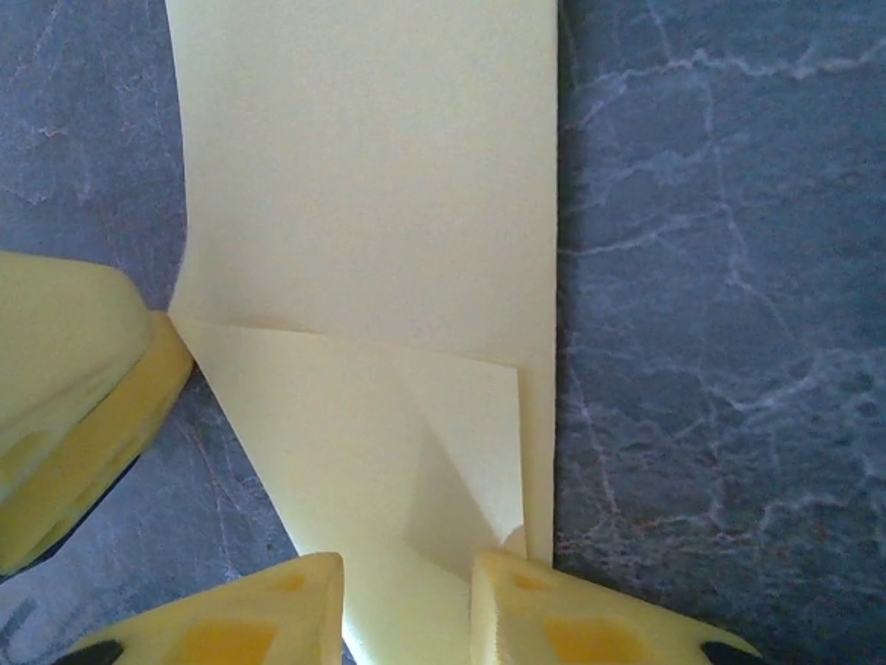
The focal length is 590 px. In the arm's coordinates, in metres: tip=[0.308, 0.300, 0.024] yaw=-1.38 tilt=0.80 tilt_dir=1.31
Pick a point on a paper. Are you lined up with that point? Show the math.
Paper: pixel (369, 139)
Going straight down, the gripper lands at: (440, 563)
Gap right in the picture ≈ -0.015 m
Gap up in the picture ≈ 0.070 m
Picture right, in the arm's axes = (cos(yaw), sin(yaw)) = (cos(-1.38), sin(-1.38)) = (0.190, -0.982)
Picture up, in the arm's axes = (-sin(yaw), cos(yaw)) = (0.982, 0.190)
Move = gap right × picture right + gap up × picture up = -0.015 × (0.190, -0.982) + 0.070 × (0.982, 0.190) = (0.066, 0.028) m
Goal = tip + move = (0.308, 0.300) + (0.066, 0.028) = (0.374, 0.328) m
Length of the move = √(0.066² + 0.028²) = 0.072 m
Lined up (within 0.02 m)? 0.072 ≥ 0.02, so no
